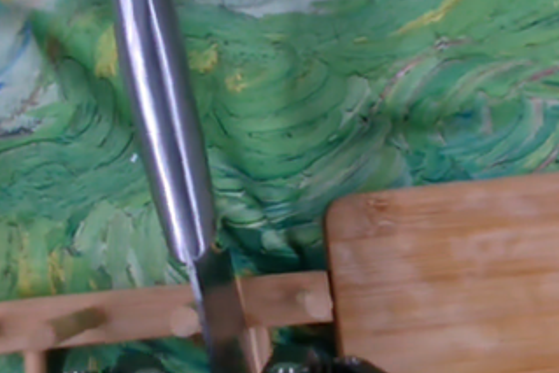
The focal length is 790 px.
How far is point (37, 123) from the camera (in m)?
0.361
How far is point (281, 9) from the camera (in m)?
0.365
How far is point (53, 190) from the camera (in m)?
0.357
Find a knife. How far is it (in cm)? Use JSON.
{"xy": [149, 37], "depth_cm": 26.6}
